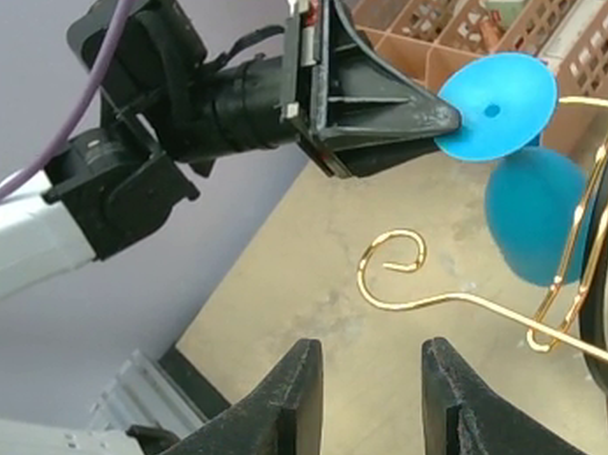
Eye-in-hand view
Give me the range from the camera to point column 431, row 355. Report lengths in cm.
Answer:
Approx. 12.7 centimeters
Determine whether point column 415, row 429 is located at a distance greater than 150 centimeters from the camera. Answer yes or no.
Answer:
No
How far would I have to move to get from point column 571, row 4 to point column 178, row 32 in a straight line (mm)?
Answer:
Approx. 472 millimeters
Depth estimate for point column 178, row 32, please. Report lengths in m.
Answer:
Approx. 0.430 meters
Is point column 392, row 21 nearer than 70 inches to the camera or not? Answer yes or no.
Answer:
Yes
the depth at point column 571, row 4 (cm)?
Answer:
Approx. 71.6 centimeters
